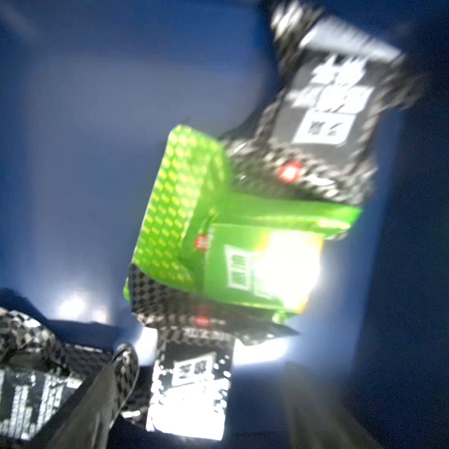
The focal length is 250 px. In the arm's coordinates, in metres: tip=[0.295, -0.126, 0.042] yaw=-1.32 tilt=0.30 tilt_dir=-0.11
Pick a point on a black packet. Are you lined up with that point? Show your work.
Black packet: at (192, 384)
Going straight down, the gripper lands at: (199, 355)
Gap right in the picture ≈ -0.003 m
Gap up in the picture ≈ -0.012 m
Picture right, in the arm's axes = (cos(yaw), sin(yaw)) = (cos(-1.32), sin(-1.32)) = (0.248, -0.969)
Picture up, in the arm's axes = (-sin(yaw), cos(yaw)) = (0.969, 0.248)
Move = gap right × picture right + gap up × picture up = -0.003 × (0.248, -0.969) + (-0.012) × (0.969, 0.248) = (-0.012, 0.000) m
Target = tip + move = (0.295, -0.126) + (-0.012, 0.000) = (0.283, -0.126) m
Length of the move = √((-0.012)² + 0.000²) = 0.012 m
Lined up (within 0.02 m)? 0.012 < 0.02, so yes
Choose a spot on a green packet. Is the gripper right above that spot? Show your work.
Green packet: at (235, 253)
Going straight down, the gripper lands at: (199, 355)
Gap right in the picture ≈ 0.014 m
Gap up in the picture ≈ 0.042 m
Picture right, in the arm's axes = (cos(yaw), sin(yaw)) = (cos(-1.32), sin(-1.32)) = (0.248, -0.969)
Picture up, in the arm's axes = (-sin(yaw), cos(yaw)) = (0.969, 0.248)
Move = gap right × picture right + gap up × picture up = 0.014 × (0.248, -0.969) + 0.042 × (0.969, 0.248) = (0.044, -0.003) m
Target = tip + move = (0.295, -0.126) + (0.044, -0.003) = (0.339, -0.129) m
Length of the move = √(0.044² + (-0.003)²) = 0.044 m
Lined up (within 0.02 m)? 0.044 ≥ 0.02, so no
